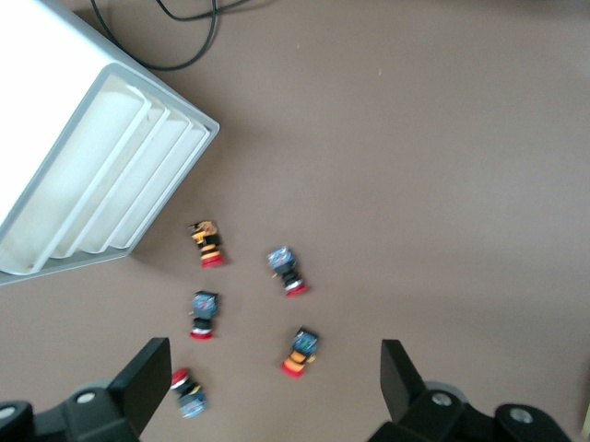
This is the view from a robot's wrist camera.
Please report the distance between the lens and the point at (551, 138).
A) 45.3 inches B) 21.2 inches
B) 21.2 inches
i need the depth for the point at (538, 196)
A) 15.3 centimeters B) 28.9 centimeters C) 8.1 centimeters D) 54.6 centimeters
D) 54.6 centimeters
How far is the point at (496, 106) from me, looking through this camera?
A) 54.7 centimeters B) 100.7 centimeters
A) 54.7 centimeters
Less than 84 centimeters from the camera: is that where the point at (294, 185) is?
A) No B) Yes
B) Yes
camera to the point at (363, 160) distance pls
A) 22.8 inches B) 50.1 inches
A) 22.8 inches
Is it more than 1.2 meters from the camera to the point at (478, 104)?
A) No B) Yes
A) No
